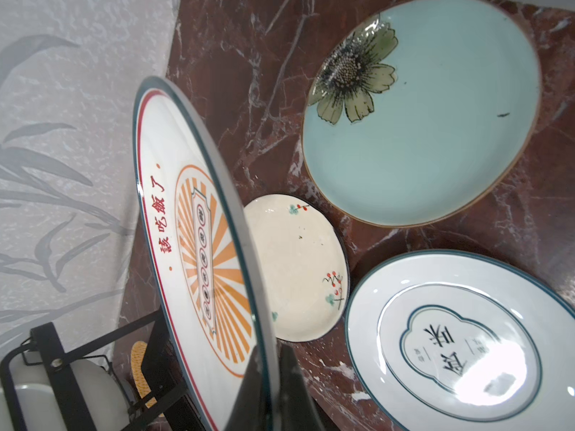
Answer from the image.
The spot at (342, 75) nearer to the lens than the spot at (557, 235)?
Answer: no
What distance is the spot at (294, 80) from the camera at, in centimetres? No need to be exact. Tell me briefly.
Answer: Maybe 32 cm.
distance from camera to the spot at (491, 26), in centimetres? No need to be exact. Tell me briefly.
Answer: 21 cm.
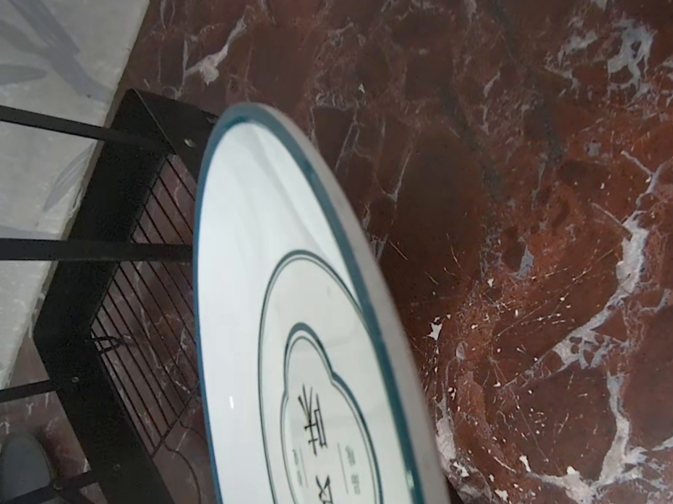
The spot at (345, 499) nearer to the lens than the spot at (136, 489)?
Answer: yes
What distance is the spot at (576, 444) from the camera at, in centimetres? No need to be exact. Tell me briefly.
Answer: Maybe 26 cm.
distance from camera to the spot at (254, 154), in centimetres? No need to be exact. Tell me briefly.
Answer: 15 cm.
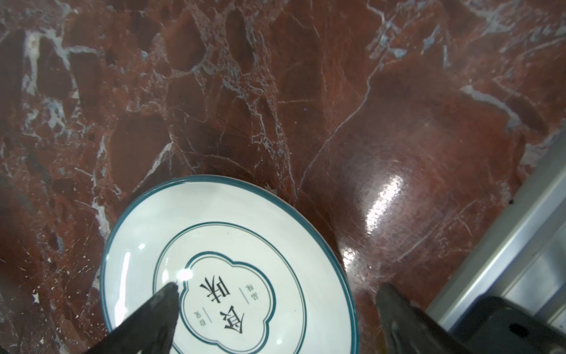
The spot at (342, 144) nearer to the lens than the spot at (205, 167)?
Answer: yes
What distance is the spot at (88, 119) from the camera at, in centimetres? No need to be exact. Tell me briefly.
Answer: Maybe 17 cm.
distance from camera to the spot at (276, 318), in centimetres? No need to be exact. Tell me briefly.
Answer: 16 cm.
